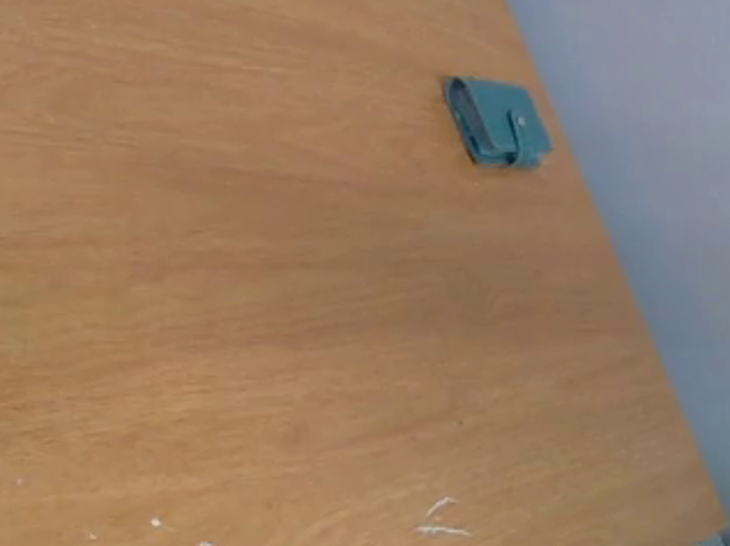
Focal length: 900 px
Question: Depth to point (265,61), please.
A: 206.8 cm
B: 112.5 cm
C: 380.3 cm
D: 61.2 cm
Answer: D: 61.2 cm

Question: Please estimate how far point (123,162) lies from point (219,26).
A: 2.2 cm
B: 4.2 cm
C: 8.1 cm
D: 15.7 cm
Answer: D: 15.7 cm

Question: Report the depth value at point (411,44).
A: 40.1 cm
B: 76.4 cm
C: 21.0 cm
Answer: B: 76.4 cm

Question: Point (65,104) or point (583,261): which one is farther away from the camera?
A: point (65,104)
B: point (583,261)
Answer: B: point (583,261)

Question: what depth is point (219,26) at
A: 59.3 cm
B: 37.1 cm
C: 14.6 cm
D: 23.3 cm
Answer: A: 59.3 cm

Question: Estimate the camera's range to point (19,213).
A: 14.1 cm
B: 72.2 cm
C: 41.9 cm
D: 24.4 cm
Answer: C: 41.9 cm

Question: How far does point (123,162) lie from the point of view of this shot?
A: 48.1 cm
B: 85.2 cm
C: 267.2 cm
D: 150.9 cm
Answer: A: 48.1 cm

